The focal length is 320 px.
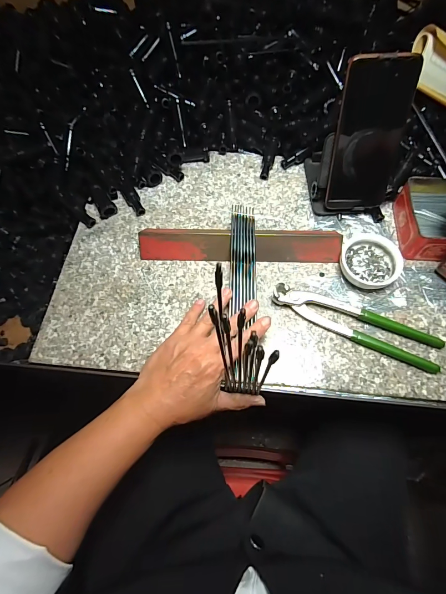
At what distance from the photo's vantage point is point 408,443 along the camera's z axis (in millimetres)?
767

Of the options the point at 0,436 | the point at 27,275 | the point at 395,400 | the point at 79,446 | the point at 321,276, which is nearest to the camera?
the point at 79,446

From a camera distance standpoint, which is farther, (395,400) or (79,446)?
(395,400)

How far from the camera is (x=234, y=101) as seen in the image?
1.551 feet

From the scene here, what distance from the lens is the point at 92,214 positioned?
0.464 metres

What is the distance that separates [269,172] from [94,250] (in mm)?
281

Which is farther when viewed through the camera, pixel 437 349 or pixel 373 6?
pixel 373 6

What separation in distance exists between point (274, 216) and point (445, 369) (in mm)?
284

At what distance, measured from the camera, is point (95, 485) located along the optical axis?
0.286m

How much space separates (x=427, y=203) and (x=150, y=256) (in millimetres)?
379

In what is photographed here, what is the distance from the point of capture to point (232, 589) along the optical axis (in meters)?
0.222

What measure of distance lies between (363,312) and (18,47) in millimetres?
668

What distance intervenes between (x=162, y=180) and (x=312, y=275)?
0.266 m

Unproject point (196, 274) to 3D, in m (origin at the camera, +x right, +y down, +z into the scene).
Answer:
(-0.033, -0.030, 0.413)

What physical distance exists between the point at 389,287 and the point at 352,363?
0.374ft

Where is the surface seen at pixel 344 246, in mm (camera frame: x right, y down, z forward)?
(156, -65, 396)

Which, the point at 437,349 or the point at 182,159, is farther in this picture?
the point at 182,159

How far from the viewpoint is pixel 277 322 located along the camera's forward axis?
38.0cm

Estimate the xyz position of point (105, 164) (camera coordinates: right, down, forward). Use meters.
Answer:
(-0.171, -0.195, 0.473)

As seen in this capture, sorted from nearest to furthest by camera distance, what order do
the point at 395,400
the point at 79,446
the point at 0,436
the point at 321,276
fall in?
the point at 79,446 → the point at 395,400 → the point at 321,276 → the point at 0,436

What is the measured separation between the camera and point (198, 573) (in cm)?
23.0

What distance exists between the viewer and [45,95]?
1.662 feet

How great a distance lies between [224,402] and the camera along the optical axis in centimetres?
34.1
